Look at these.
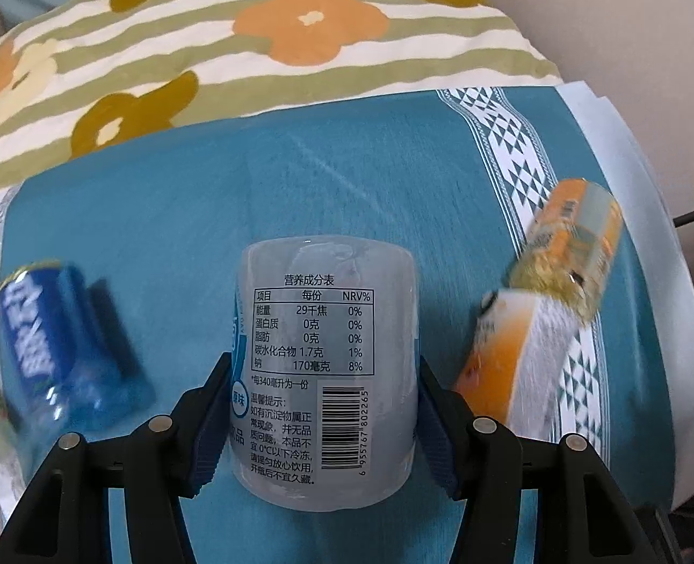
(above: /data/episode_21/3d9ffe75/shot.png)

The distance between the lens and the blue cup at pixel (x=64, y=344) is 0.112 m.
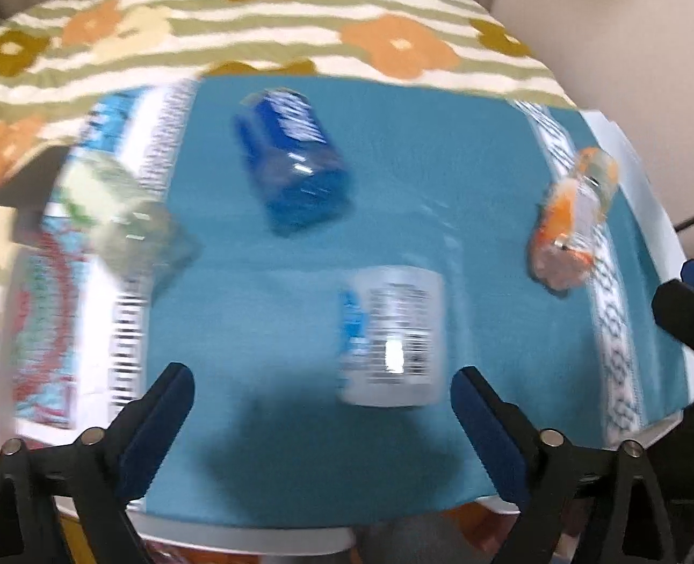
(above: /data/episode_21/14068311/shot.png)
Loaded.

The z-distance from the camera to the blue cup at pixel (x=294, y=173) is 0.194 m.
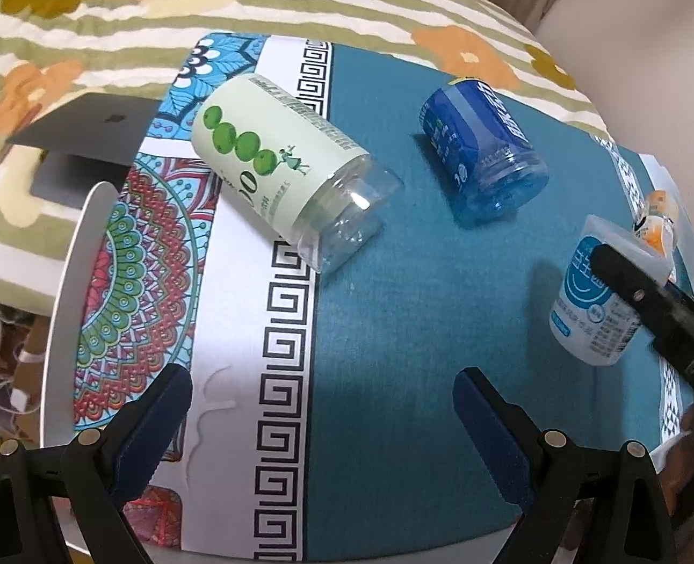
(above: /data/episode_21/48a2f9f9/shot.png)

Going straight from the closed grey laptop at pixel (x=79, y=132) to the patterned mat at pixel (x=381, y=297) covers 0.432 m.
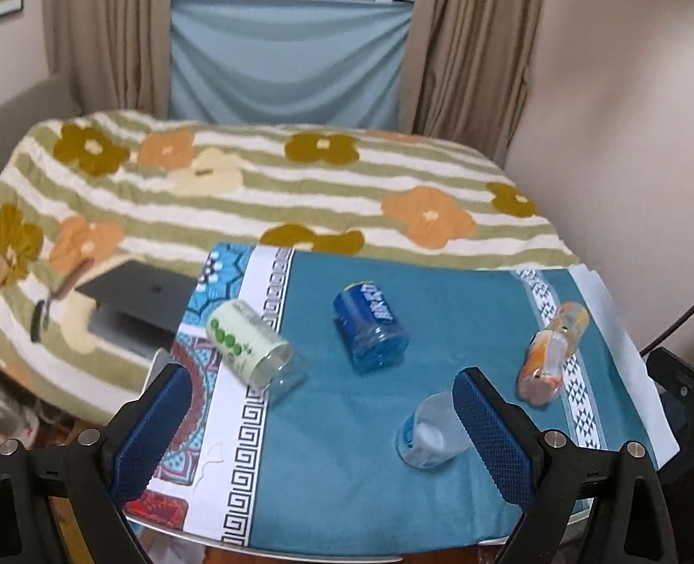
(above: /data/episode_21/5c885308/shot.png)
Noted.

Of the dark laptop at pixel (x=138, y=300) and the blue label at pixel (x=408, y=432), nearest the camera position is the blue label.
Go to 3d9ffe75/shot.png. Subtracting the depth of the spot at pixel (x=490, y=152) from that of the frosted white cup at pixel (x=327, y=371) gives -0.141 m.
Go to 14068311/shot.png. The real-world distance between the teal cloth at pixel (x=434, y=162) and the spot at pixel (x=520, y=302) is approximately 0.146 m.
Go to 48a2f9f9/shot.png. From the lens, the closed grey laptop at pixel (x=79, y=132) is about 0.293 m away.
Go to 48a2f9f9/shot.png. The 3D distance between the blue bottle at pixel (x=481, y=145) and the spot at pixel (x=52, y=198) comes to 0.545 m.
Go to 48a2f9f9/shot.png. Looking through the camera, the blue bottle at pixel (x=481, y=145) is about 0.182 m away.
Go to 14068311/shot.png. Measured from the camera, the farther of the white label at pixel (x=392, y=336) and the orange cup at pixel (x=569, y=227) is the orange cup.
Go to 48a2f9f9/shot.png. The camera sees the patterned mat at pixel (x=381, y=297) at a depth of 0.191 m.
